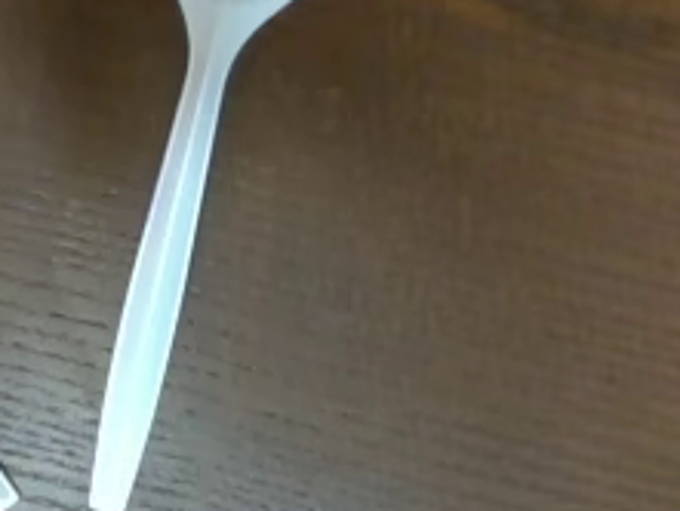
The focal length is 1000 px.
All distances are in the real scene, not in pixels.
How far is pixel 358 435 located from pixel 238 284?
0.137ft

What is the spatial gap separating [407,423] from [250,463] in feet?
0.11

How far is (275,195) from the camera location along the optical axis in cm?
20.7

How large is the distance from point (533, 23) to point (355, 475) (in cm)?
10.0

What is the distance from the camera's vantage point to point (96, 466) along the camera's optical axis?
212 millimetres

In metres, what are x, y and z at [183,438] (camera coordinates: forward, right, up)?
(0.213, -0.034, -0.040)

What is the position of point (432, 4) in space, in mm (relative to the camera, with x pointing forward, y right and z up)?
(204, 17, 49)

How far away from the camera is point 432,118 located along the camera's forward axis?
0.21 meters

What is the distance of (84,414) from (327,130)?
0.259 ft

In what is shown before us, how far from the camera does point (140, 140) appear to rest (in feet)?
0.66

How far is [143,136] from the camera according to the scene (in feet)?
0.66

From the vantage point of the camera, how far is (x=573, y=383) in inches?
8.67

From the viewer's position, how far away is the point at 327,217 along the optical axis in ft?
0.69

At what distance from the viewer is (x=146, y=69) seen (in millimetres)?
199

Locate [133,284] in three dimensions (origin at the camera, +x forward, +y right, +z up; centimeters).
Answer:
(20.6, -4.4, -0.6)

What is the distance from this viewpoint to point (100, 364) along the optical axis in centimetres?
20.8

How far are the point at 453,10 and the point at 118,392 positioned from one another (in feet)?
0.34
